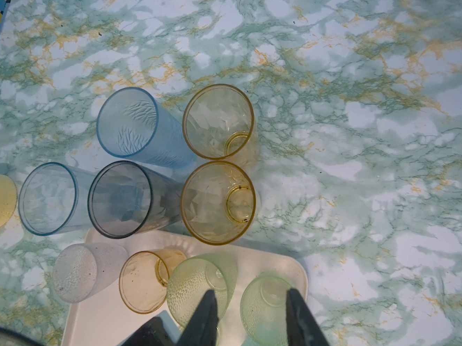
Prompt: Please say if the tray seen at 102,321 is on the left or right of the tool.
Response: left

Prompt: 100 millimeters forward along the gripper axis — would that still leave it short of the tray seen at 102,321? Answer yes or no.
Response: Yes.

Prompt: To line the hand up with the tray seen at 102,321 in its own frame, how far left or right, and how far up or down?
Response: Left by 242 millimeters, down by 302 millimeters.

